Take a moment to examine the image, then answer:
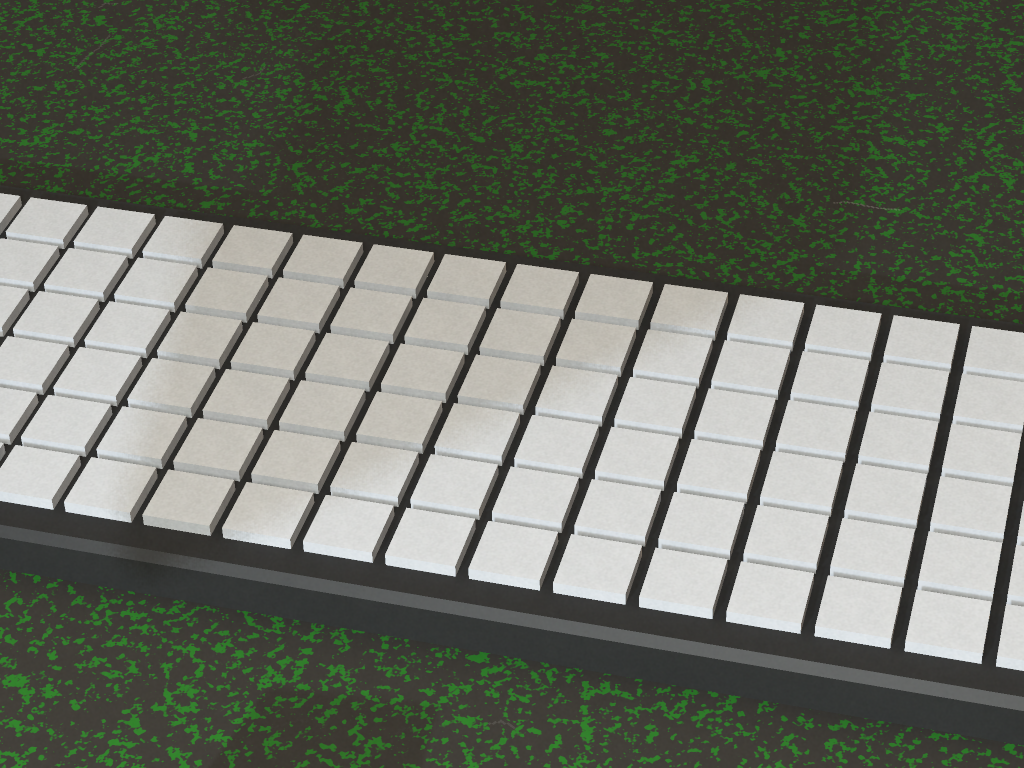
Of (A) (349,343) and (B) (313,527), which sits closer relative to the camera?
(B) (313,527)

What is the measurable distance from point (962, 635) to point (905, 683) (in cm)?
1.7

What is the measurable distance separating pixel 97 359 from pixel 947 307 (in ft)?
0.704

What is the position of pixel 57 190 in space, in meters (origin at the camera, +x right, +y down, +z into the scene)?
(-0.126, -0.054, 0.695)

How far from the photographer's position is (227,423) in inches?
23.10

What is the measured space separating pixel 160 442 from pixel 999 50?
0.295m

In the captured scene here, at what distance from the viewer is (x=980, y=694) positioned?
517 mm

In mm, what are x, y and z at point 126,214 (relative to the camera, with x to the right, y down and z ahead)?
(-101, -44, 655)

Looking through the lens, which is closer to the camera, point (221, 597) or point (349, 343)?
point (221, 597)

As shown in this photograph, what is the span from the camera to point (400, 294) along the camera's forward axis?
0.624 meters

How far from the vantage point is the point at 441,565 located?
0.547 metres

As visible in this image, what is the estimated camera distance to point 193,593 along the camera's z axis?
560 millimetres

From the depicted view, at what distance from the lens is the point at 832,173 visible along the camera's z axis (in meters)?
0.690

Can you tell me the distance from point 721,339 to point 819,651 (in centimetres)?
10.8

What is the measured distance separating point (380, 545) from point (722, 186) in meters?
0.181

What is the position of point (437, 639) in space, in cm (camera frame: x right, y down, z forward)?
(-1.6, 5.6, 54.8)

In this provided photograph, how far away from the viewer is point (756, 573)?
542 mm

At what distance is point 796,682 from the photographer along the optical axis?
527 millimetres

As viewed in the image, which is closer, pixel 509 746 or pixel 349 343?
pixel 509 746

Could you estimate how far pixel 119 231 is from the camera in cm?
64.9

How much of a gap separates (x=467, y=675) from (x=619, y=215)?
17.6 cm
